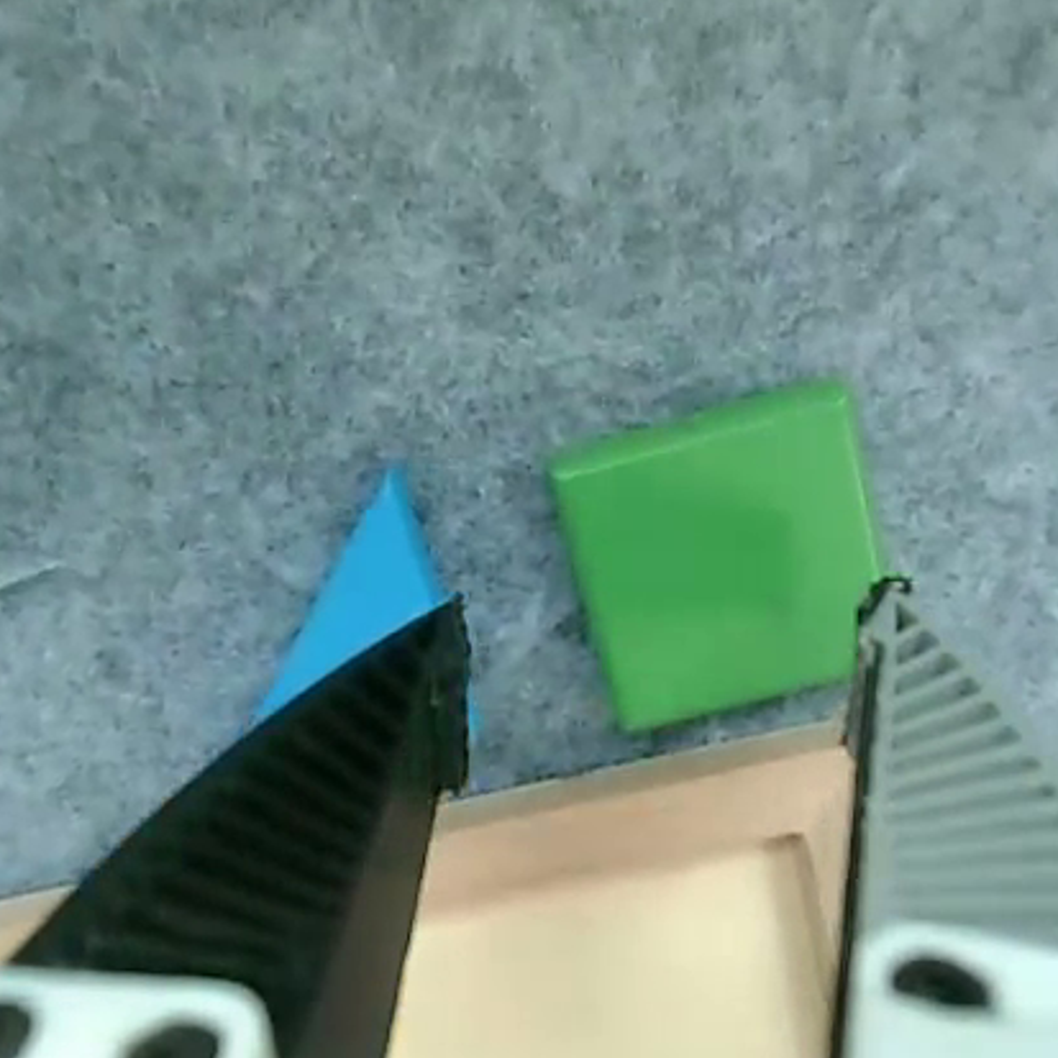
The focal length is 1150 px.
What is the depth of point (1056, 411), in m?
0.141
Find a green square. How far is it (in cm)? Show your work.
Position in the image: (713, 552)
Opposite edges: (580, 594), (873, 518)
Size in pixels = sqrt((873 - 580)**2 + (594 - 518)**2) = 303 px
True size ~ 3.5 cm
Distance = focal length * true size / size in pixels = 1150 * 3.5 / 303 = 13.3 cm
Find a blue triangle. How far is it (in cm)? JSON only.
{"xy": [372, 600], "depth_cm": 13.7}
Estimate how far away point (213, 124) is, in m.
0.135
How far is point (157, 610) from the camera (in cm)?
14.6
